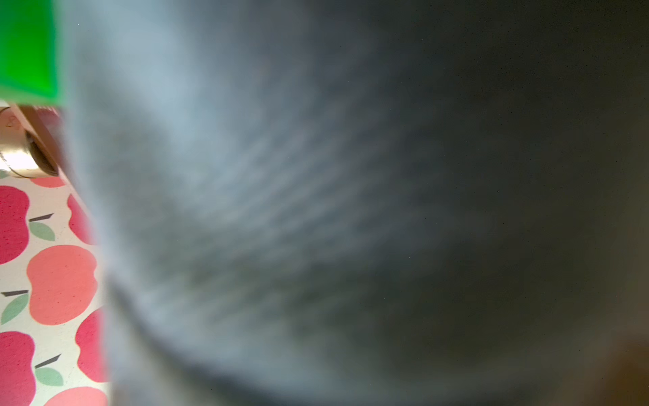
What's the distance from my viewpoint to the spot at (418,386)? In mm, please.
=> 61
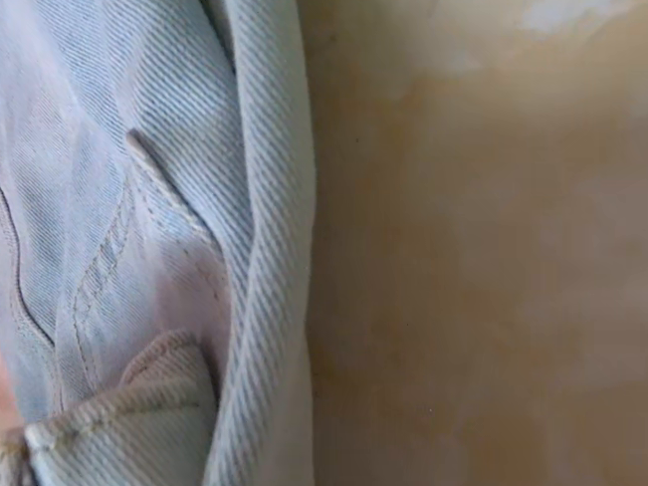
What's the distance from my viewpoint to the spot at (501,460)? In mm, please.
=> 124
